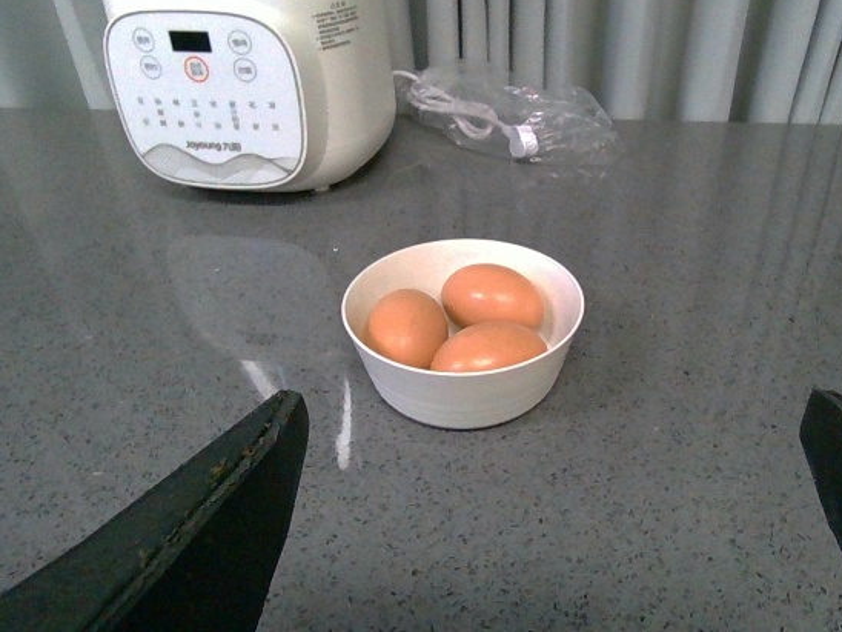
Operator: Compared with the jaws, is the egg at pixel (x=486, y=346) on the left or the right?
Robot: left
Operator: What forward distance along the gripper's pointing direction separates the fingertips from the egg at pixel (x=486, y=346), in inches? Digits only.
Robot: 5.8
Operator: how far is the white bowl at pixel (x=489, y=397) off the gripper centerline, left or right, in inches?
Robot: left by 0.4
